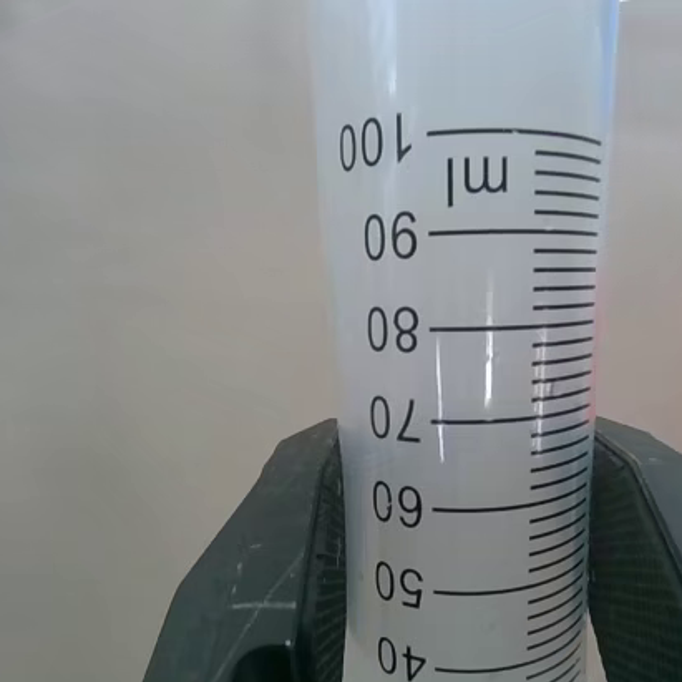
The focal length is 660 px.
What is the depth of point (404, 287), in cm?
7.7
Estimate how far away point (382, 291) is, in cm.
7.8
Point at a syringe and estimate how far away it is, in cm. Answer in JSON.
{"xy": [465, 108], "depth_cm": 7.2}
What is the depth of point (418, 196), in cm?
7.4
